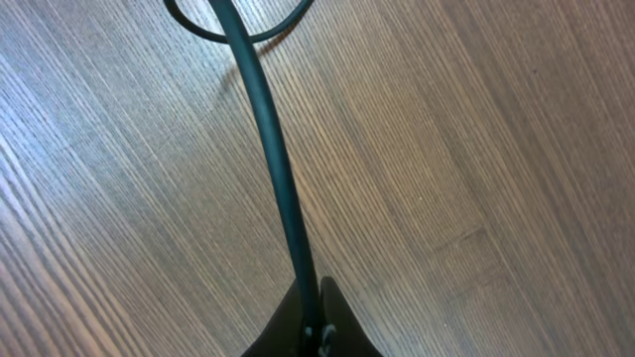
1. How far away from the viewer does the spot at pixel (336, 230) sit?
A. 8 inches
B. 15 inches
A
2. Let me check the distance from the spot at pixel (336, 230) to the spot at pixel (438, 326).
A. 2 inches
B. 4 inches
B
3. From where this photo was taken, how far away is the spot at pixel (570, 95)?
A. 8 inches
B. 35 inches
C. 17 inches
A
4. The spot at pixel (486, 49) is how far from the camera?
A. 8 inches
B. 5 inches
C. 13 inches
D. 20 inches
A
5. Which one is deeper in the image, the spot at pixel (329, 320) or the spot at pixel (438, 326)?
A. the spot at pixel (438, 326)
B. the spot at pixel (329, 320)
A
